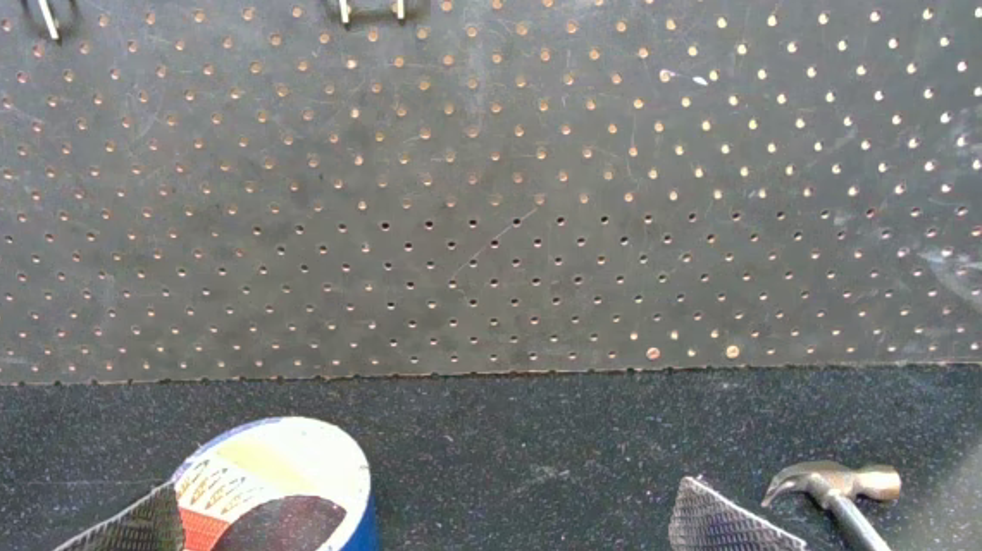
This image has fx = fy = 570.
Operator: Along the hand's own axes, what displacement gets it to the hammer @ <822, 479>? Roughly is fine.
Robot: right 18 centimeters; down 12 centimeters; forward 13 centimeters
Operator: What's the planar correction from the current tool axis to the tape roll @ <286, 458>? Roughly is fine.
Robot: left 7 centimeters; down 12 centimeters
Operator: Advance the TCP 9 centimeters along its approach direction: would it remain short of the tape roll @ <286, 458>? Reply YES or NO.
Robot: YES
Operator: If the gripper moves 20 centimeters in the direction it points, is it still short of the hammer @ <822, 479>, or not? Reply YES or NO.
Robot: NO
